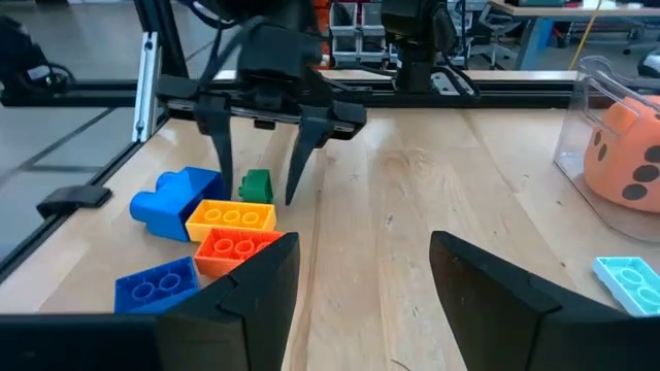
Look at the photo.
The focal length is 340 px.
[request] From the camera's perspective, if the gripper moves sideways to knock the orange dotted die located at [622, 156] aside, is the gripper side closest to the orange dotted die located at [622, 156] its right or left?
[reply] right
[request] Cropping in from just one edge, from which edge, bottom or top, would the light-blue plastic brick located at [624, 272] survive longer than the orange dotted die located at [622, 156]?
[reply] top
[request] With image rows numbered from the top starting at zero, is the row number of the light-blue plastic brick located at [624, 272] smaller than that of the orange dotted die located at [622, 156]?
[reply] no
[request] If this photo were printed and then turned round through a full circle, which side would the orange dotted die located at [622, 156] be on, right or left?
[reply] right
